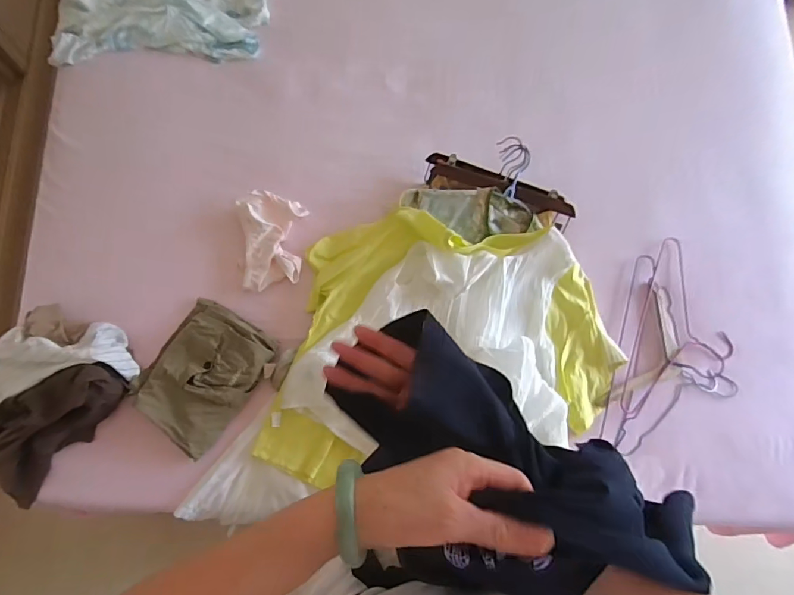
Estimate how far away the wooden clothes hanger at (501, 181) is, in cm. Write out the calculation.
Opposite edges: (426, 171), (574, 208)
Real span ≈ 32.7 cm
Apparent span = √((574 − 426)² + (208 − 171)²) = 153 px
Focal length ≈ 440 px
Depth = focal length × real span / apparent span = 440 × 32.7 / 153 = 94.0 cm
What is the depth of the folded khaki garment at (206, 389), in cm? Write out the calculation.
Opposite edges: (248, 321), (163, 432)
Real span ≈ 28.0 cm
Apparent span = √((248 − 163)² + (432 − 321)²) = 140 px
Depth = focal length × real span / apparent span = 440 × 28.0 / 140 = 88.0 cm
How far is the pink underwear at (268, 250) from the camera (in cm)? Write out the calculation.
Opposite edges: (261, 191), (261, 291)
Real span ≈ 21.5 cm
Apparent span = 291 − 191 = 100 px
Depth = focal length × real span / apparent span = 440 × 21.5 / 100 = 94.6 cm
